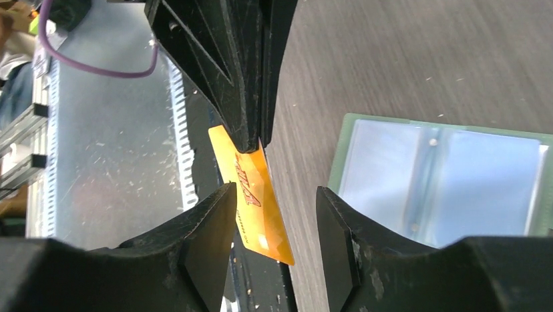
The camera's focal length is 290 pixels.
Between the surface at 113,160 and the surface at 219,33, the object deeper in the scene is the surface at 113,160.
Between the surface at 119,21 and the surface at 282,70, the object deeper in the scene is the surface at 119,21.
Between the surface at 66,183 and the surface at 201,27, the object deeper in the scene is the surface at 66,183.
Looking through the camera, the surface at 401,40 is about 26.4 cm away.
